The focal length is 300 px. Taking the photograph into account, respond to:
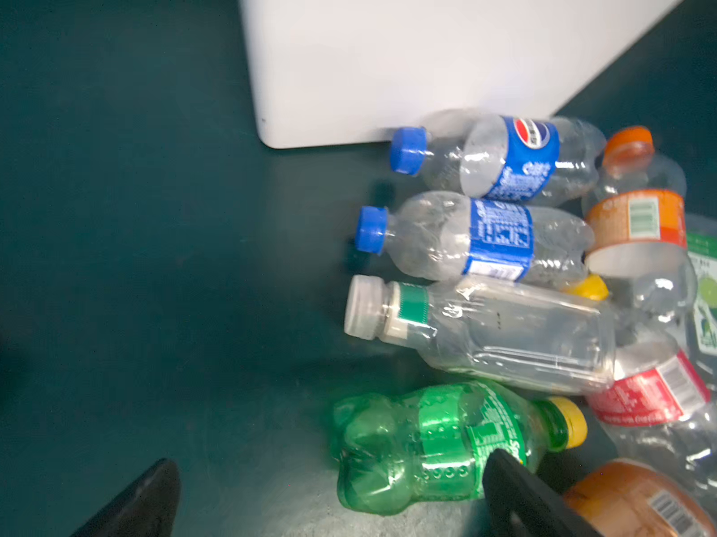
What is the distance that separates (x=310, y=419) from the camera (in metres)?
0.198

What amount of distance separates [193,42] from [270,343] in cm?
24.6

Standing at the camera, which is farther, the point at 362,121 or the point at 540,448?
the point at 362,121

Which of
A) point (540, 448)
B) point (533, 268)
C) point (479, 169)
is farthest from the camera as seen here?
point (479, 169)

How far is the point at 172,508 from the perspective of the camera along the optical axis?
0.078 metres

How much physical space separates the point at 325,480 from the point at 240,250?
16.0cm

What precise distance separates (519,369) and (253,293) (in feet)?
0.586

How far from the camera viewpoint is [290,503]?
18.1 cm

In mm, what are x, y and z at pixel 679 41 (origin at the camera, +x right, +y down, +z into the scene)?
(370, -245, 417)

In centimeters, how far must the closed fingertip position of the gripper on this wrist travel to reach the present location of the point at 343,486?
8.3

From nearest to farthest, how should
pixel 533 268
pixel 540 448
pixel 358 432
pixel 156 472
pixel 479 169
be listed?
pixel 156 472 < pixel 358 432 < pixel 540 448 < pixel 533 268 < pixel 479 169

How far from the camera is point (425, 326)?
195mm

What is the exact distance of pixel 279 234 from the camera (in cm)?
22.8

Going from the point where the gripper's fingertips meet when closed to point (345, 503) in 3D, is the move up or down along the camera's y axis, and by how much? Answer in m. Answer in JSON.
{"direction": "down", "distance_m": 0.060}

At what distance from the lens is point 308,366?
0.207 meters

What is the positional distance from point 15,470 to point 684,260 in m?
0.453

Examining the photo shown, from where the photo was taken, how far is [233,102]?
0.249 metres

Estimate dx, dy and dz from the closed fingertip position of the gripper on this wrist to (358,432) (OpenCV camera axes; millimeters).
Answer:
(10, 27, 71)

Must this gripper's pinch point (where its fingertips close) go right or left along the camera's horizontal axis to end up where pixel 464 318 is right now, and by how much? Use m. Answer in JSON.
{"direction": "right", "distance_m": 0.075}

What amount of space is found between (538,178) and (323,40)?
17.3 cm

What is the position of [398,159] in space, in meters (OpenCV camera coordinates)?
(0.028, -0.072, 0.230)

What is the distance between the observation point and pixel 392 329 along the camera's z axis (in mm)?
196

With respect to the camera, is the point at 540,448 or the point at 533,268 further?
the point at 533,268

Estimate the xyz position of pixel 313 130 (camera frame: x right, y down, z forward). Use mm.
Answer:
(-36, -96, 232)

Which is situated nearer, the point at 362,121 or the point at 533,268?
the point at 533,268

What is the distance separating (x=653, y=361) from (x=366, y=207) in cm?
20.3

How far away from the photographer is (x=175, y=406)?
179 millimetres
